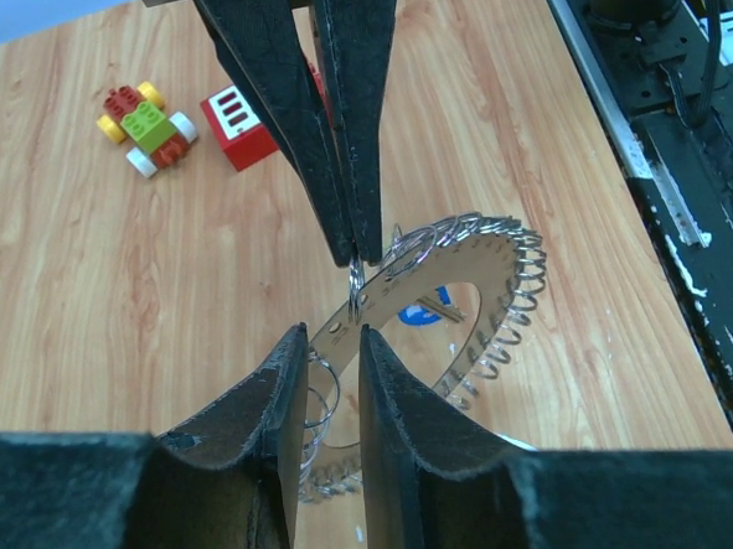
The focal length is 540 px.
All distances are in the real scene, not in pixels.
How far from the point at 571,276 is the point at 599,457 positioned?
0.34 m

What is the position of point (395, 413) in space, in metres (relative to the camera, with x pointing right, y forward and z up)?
(0.005, 0.089, -0.023)

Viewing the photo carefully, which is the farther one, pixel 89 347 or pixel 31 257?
pixel 31 257

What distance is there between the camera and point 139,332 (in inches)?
15.91

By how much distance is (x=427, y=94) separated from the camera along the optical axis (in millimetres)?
447

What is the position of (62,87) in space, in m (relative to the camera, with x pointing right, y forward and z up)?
(-0.330, 0.561, 0.203)

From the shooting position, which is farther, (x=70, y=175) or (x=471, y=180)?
(x=70, y=175)

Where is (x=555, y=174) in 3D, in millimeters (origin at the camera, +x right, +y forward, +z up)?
(134, 390, 72)

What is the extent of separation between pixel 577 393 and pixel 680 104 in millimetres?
220

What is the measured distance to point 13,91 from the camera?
58.0cm

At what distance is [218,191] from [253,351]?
15.1cm

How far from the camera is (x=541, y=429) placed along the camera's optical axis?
318mm

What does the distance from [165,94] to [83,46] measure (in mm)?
161

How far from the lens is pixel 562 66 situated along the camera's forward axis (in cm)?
43.1

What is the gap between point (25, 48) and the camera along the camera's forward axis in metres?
0.61

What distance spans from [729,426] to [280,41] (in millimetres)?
317

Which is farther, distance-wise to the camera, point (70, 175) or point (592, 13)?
point (70, 175)

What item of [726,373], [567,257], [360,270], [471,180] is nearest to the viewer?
[360,270]

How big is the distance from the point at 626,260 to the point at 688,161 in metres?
0.09

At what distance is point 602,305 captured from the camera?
1.122ft

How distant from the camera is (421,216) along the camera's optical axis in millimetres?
398

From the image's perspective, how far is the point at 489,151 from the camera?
1.343 ft

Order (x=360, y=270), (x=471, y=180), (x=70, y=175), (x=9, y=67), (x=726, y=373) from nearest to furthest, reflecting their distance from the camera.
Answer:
(x=360, y=270) → (x=726, y=373) → (x=471, y=180) → (x=70, y=175) → (x=9, y=67)
